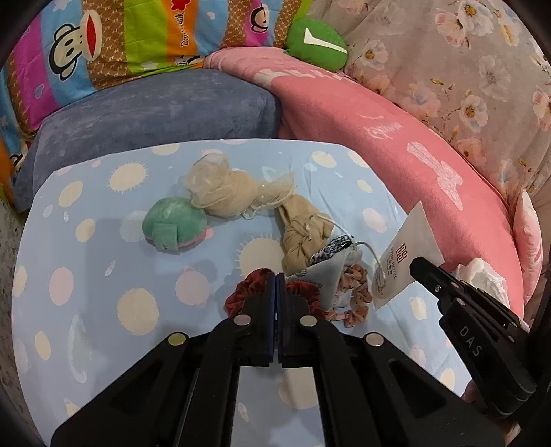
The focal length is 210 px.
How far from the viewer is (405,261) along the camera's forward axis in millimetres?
171

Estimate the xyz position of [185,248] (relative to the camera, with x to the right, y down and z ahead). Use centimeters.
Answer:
(-9.6, 2.7, 21.0)

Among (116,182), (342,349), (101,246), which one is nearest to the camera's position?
(342,349)

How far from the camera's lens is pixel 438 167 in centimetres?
47.1

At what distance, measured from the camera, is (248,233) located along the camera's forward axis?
241mm

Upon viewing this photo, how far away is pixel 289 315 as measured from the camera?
0.086 metres

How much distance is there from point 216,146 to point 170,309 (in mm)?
260

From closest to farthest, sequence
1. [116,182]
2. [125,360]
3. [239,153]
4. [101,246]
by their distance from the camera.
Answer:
[125,360] → [101,246] → [116,182] → [239,153]

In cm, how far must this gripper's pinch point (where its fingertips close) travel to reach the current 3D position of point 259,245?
10.7

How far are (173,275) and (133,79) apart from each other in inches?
29.21

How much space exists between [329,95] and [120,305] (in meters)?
0.677

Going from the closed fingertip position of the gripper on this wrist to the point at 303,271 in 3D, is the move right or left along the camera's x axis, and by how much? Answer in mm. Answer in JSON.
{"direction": "right", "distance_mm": 25}

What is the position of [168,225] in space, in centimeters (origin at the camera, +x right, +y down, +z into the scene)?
(-10.3, 0.2, 18.6)

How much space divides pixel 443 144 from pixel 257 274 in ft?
3.214

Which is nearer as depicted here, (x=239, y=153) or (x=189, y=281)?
(x=189, y=281)

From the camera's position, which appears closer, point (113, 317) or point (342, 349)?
point (342, 349)

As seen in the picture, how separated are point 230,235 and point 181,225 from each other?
0.060 m

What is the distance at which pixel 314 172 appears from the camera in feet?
1.132

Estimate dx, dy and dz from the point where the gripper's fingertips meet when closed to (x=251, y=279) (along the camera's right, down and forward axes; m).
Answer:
(-0.021, 0.014, 0.047)

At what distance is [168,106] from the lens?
413 mm

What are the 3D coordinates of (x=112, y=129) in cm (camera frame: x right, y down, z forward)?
(-33.3, -19.1, 30.4)

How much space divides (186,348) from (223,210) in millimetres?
176

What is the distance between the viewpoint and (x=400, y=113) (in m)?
0.723

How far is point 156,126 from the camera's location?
367mm

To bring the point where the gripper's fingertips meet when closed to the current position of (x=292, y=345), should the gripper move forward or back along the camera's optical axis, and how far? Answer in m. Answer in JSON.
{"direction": "back", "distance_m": 0.061}

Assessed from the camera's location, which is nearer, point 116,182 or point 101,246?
point 101,246

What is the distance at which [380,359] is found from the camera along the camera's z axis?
0.177ft
